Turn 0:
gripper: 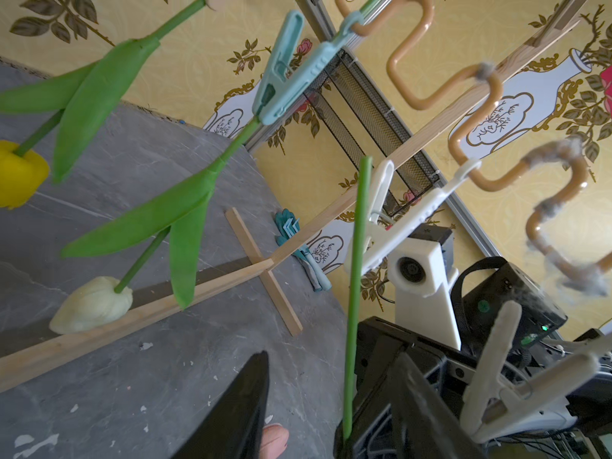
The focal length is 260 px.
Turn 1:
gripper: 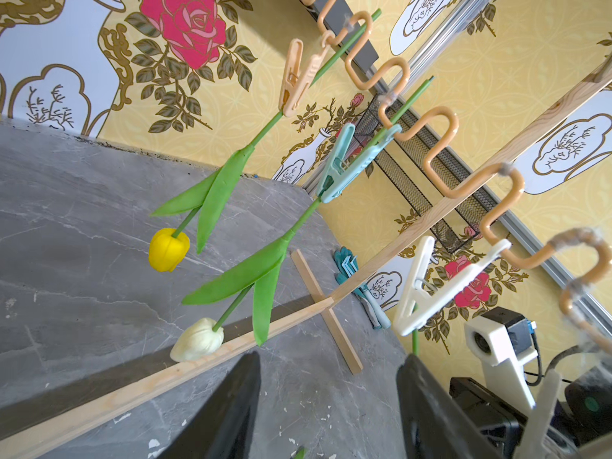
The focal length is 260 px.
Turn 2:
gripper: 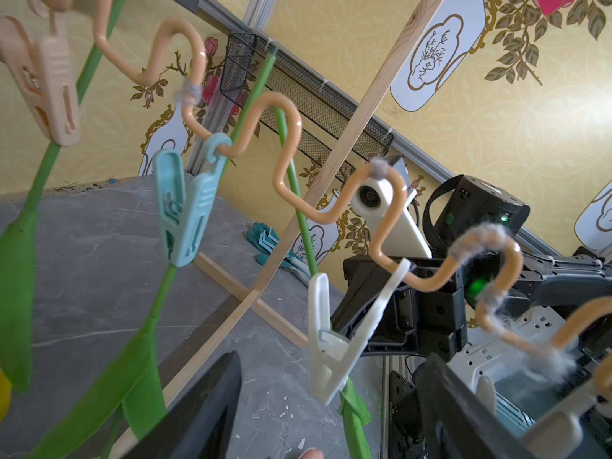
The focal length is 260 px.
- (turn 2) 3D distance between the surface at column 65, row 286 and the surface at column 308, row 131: 56.7 cm.
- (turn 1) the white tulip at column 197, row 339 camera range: 25.5 cm.
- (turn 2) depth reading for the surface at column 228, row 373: 8.8 cm.
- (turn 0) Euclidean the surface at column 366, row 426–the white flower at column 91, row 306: 19.8 cm.
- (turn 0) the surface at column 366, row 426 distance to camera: 14.5 cm.
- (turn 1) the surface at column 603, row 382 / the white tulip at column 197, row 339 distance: 37.1 cm.
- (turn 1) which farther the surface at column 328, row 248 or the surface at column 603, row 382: The surface at column 328, row 248.
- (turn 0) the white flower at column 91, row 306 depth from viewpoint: 19.3 cm.
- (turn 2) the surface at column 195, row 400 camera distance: 7.3 cm.
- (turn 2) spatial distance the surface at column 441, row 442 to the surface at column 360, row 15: 76.2 cm.
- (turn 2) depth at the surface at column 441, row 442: 7.8 cm.
